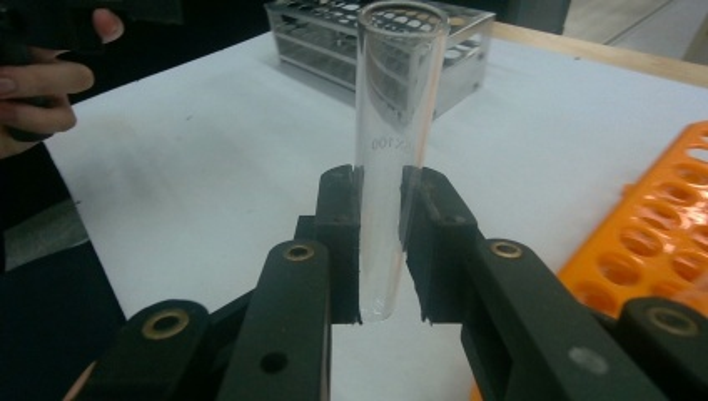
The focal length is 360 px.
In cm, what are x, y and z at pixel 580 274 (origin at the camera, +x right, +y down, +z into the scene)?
(10.2, 3.4, 16.3)

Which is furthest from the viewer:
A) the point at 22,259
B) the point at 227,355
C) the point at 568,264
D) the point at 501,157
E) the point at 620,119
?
the point at 22,259

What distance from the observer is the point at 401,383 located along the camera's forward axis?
185 mm

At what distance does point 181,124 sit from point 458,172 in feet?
0.962

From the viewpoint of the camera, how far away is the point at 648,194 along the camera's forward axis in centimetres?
19.3

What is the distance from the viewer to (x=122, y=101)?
17.42 inches

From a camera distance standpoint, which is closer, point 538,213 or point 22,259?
point 538,213

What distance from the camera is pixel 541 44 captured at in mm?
491

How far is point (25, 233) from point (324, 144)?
1376mm

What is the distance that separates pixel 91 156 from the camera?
0.364 m

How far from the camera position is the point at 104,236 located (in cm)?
28.3

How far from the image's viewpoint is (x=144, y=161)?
0.348 metres

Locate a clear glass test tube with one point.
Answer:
[393,151]

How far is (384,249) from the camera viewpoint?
0.092 metres

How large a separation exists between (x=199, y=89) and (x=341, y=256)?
43.7 cm

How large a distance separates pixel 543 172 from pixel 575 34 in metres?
2.321

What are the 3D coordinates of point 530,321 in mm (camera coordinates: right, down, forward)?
(27, 18, 55)

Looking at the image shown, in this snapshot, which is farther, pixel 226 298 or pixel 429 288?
pixel 226 298
